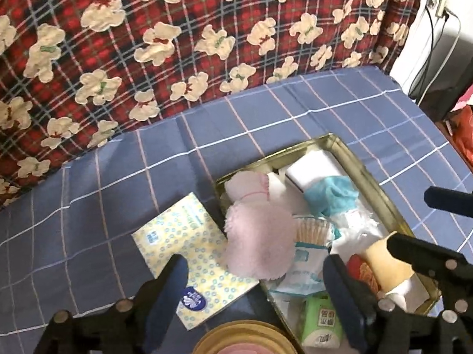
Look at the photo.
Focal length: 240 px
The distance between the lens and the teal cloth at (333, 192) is 0.28m.
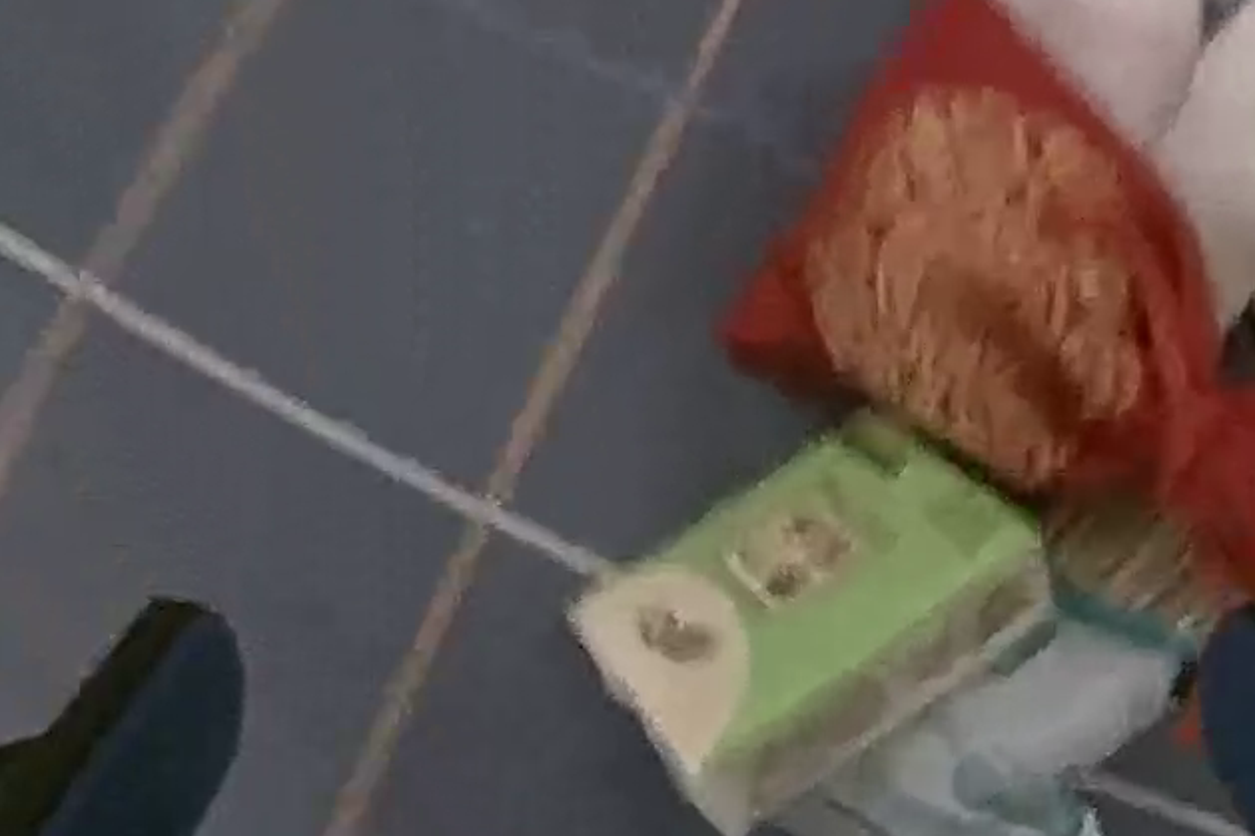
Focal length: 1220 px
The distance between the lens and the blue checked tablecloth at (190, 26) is 0.24m.
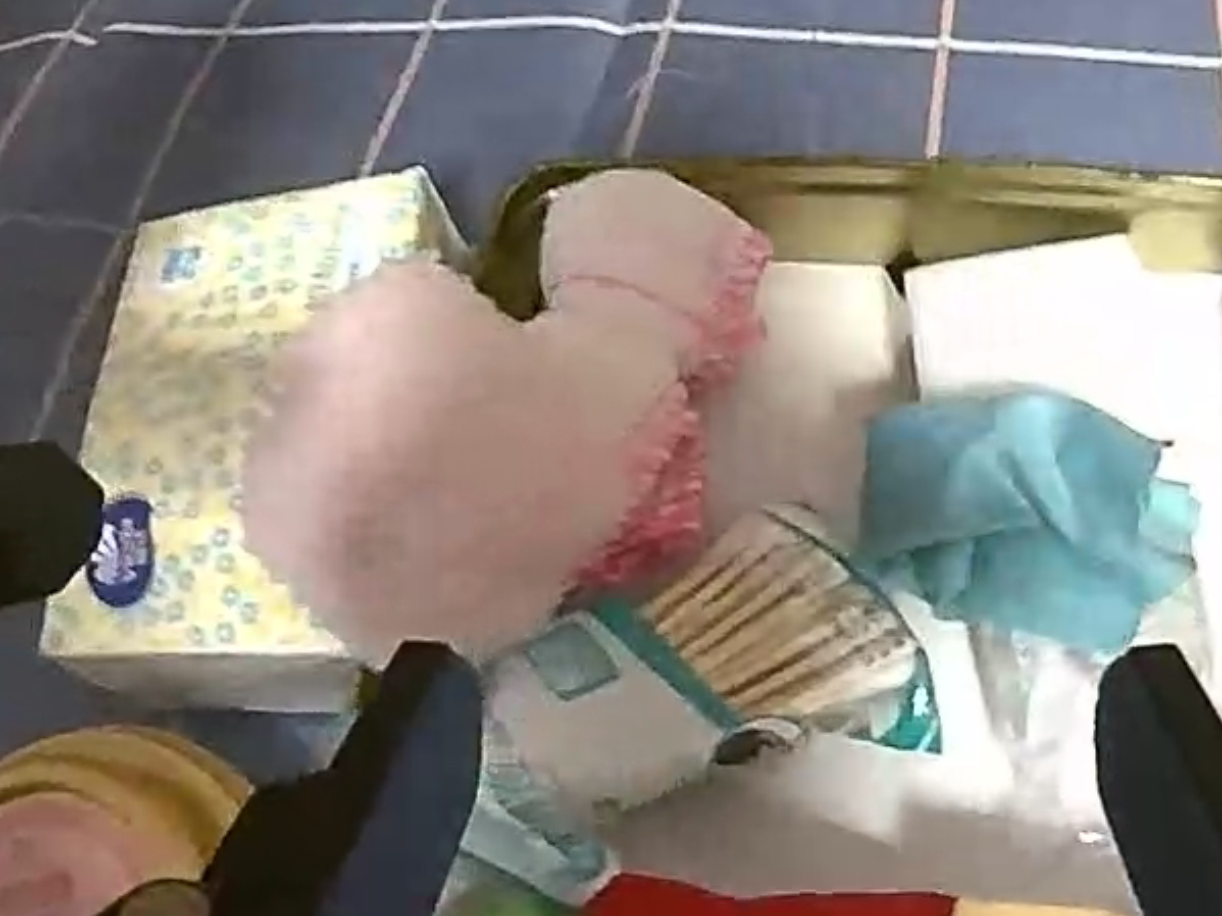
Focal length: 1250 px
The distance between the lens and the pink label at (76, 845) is 0.22m.
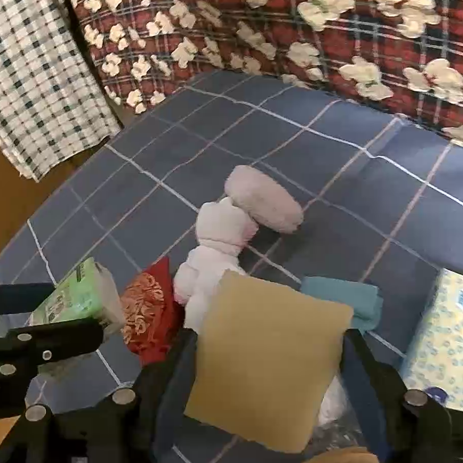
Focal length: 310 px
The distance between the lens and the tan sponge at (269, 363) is 0.11m.
